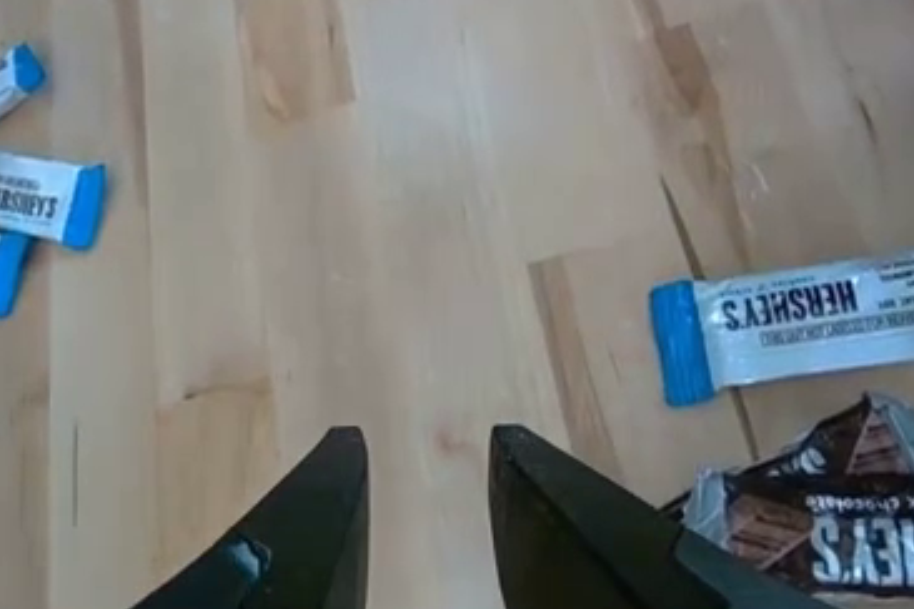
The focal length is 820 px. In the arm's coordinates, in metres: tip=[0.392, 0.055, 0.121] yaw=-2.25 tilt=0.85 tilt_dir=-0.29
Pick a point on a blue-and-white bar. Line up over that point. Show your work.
Blue-and-white bar: pixel (875, 304)
Spot straight below the gripper: (598, 571)
Offset right in the image: about 0.074 m
Offset up in the image: about 0.057 m
Image right, in the arm's axes = (cos(yaw), sin(yaw)) = (cos(-2.25), sin(-2.25)) = (-0.628, -0.778)
Image up, in the arm's axes = (-sin(yaw), cos(yaw)) = (0.778, -0.628)
Move = offset right * image right + offset up * image up = 0.074 * (-0.628, -0.778) + 0.057 * (0.778, -0.628) = (-0.002, -0.093) m
Target = tip + move = (0.392, 0.055) + (-0.002, -0.093) = (0.390, -0.038) m
Length of the move = sqrt((-0.002)^2 + (-0.093)^2) = 0.093 m
Lined up to begin with (within 0.02 m)? 0.093 >= 0.02, so no
